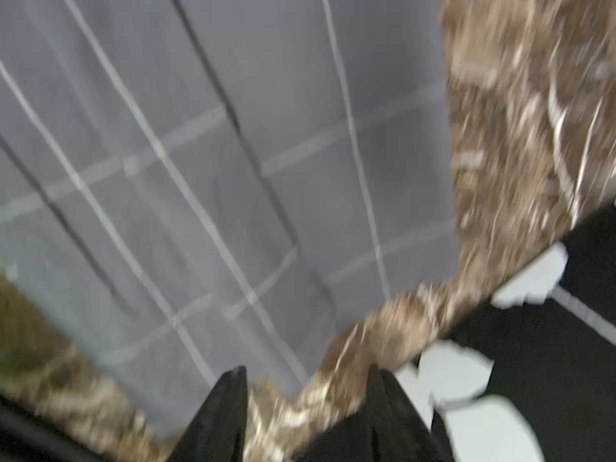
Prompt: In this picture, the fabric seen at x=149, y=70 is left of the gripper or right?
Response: Left

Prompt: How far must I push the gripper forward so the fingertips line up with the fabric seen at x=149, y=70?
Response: 3.4 in

